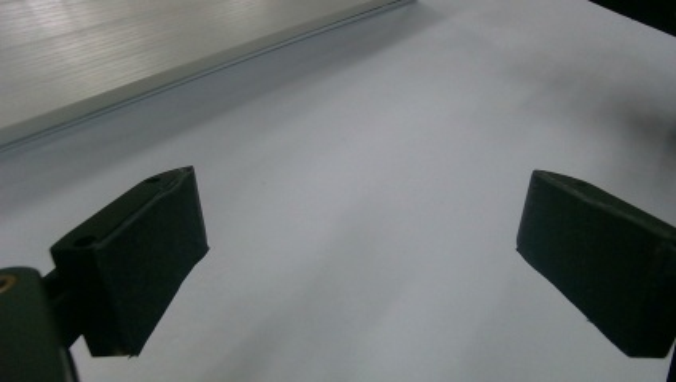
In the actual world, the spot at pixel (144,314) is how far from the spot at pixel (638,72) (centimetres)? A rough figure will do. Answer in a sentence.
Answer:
In the real scene, the spot at pixel (144,314) and the spot at pixel (638,72) are separated by 48cm, point to point.
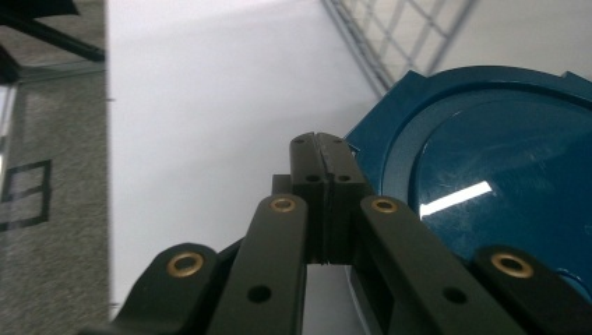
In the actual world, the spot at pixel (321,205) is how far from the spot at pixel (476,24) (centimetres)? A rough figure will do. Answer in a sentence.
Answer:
In the real scene, the spot at pixel (321,205) and the spot at pixel (476,24) are separated by 24cm, point to point.
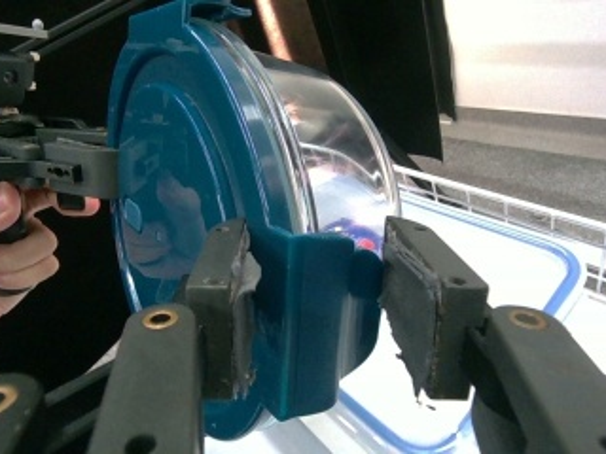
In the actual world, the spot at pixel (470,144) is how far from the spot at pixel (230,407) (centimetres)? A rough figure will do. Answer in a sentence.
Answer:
In the real scene, the spot at pixel (470,144) and the spot at pixel (230,407) are separated by 186cm, point to point.
